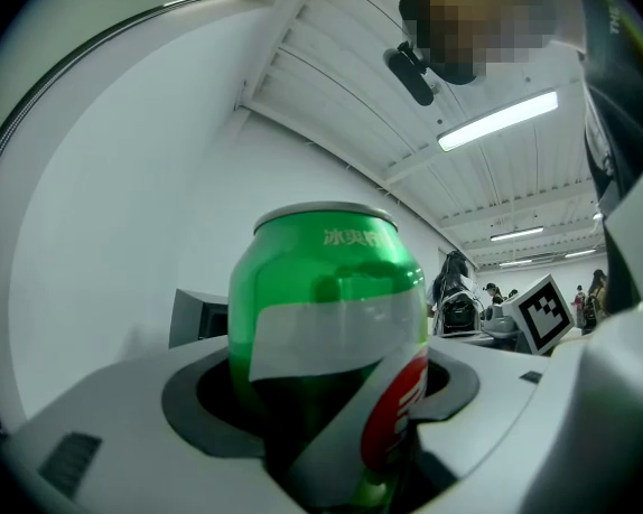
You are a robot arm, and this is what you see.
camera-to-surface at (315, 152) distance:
1.7 metres.
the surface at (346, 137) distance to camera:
1.6 metres.
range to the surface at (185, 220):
1.0 metres.
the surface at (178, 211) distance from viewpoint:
0.9 metres.
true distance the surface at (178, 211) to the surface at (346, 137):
1.8 metres.
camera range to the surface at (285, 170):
1.5 metres.
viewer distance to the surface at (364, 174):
2.0 metres.
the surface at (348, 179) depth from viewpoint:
1.9 metres.
